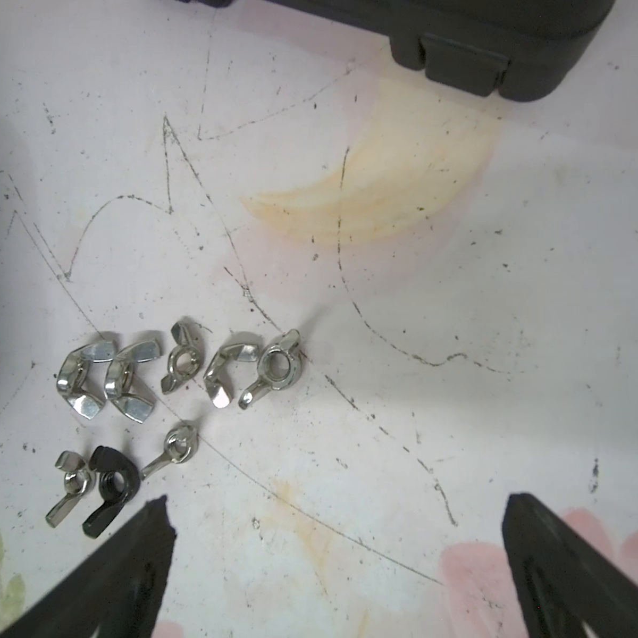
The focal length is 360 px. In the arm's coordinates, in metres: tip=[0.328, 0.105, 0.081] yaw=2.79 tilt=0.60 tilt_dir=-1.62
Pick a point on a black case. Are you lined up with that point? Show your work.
Black case: pixel (485, 45)
Going straight down, the gripper lands at: (367, 449)
Gap right in the picture ≈ 0.047 m
Gap up in the picture ≈ 0.140 m
Picture right, in the arm's axes = (cos(yaw), sin(yaw)) = (cos(2.79), sin(2.79)) = (-0.939, 0.344)
Picture up, in the arm's axes = (-sin(yaw), cos(yaw)) = (-0.344, -0.939)
Move = gap right × picture right + gap up × picture up = 0.047 × (-0.939, 0.344) + 0.140 × (-0.344, -0.939) = (-0.092, -0.115) m
New position = tip + move = (0.328, 0.105) + (-0.092, -0.115) = (0.236, -0.010) m
Length of the move = √((-0.092)² + (-0.115)²) = 0.147 m
Lined up (within 0.02 m)? 0.147 ≥ 0.02, so no
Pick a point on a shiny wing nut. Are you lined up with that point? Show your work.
Shiny wing nut: pixel (94, 353)
Going straight down, the gripper lands at: (367, 449)
Gap right in the picture ≈ -0.139 m
Gap up in the picture ≈ 0.040 m
Picture right, in the arm's axes = (cos(yaw), sin(yaw)) = (cos(2.79), sin(2.79)) = (-0.939, 0.344)
Picture up, in the arm's axes = (-sin(yaw), cos(yaw)) = (-0.344, -0.939)
Move = gap right × picture right + gap up × picture up = -0.139 × (-0.939, 0.344) + 0.040 × (-0.344, -0.939) = (0.117, -0.085) m
New position = tip + move = (0.328, 0.105) + (0.117, -0.085) = (0.445, 0.020) m
Length of the move = √(0.117² + (-0.085)²) = 0.145 m
Lined up (within 0.02 m)? 0.145 ≥ 0.02, so no
